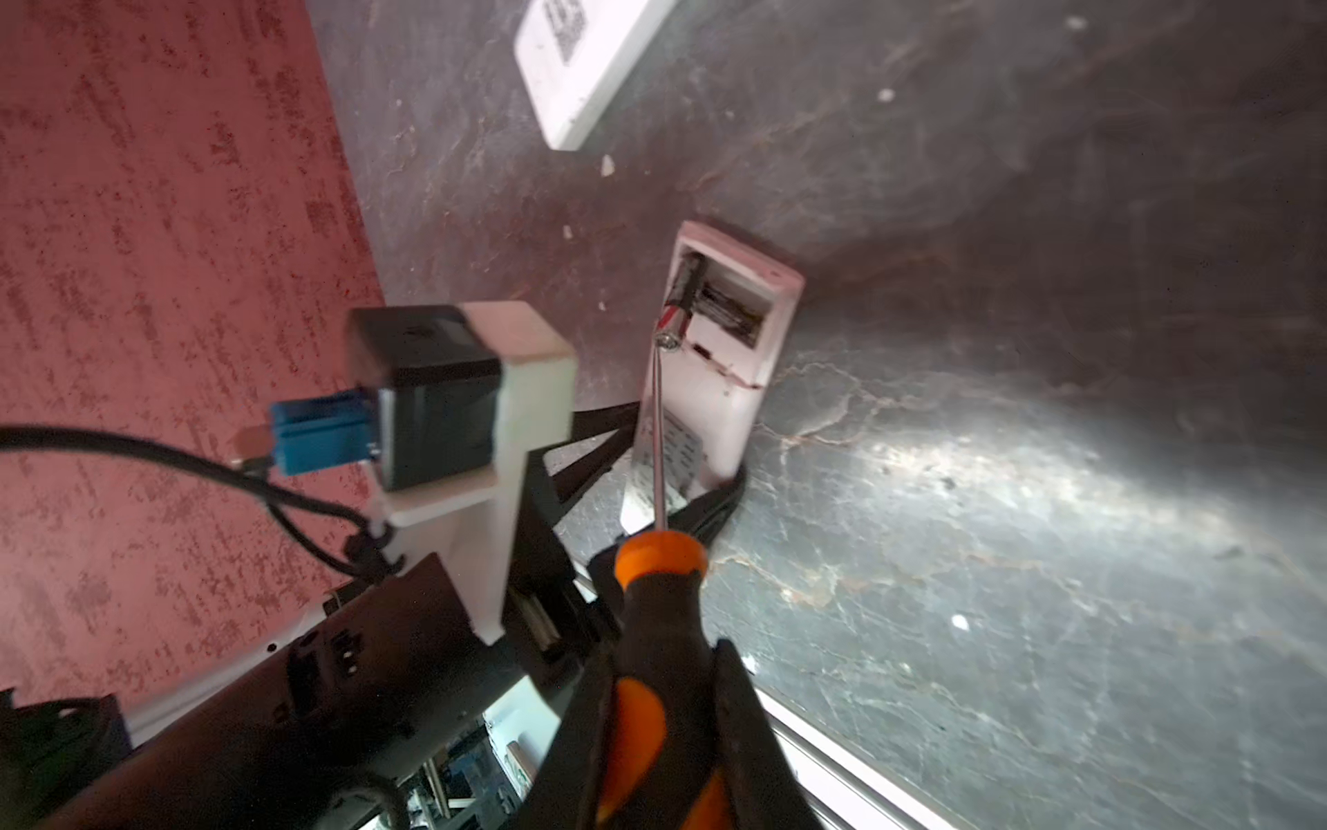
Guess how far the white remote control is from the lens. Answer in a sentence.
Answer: It's 17.9 centimetres away.
